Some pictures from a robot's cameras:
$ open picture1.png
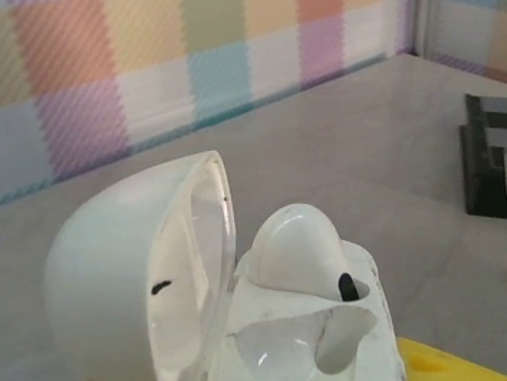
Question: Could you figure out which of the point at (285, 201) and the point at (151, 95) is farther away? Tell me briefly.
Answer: It's the point at (151, 95).

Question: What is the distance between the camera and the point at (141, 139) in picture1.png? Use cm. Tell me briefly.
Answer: Around 66 cm.

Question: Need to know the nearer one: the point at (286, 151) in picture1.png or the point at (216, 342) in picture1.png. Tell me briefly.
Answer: The point at (216, 342) in picture1.png is in front.

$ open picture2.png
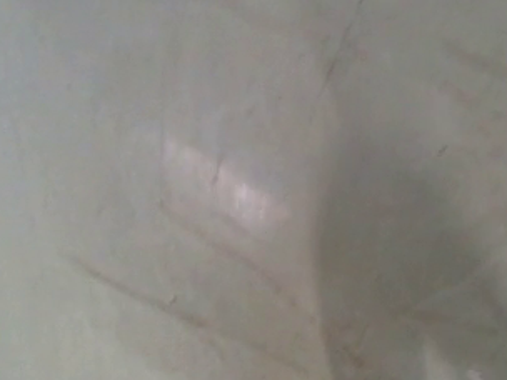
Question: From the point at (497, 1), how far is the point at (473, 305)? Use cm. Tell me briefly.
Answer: Somewhere around 4 cm.

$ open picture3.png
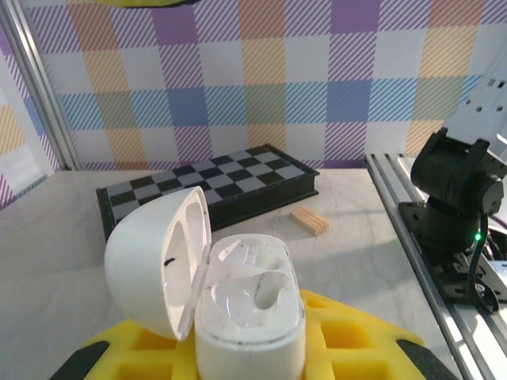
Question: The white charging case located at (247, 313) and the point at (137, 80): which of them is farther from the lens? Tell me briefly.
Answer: It's the point at (137, 80).

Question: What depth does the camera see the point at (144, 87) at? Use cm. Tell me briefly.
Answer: 69 cm, roughly.

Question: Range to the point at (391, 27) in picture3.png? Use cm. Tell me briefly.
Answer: Maybe 57 cm.

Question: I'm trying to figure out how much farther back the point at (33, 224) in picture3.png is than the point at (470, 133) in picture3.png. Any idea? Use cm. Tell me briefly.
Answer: Depth difference is 21 cm.

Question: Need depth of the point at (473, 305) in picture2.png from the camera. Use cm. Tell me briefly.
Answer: The camera is 8 cm from the point at (473, 305) in picture2.png.

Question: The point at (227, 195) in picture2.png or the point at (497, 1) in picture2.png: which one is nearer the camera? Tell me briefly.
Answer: Should be the point at (497, 1) in picture2.png.

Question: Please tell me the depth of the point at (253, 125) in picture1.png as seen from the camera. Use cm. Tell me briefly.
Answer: About 67 cm.

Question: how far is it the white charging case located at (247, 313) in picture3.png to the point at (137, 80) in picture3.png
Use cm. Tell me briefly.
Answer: Straight line: 73 cm.

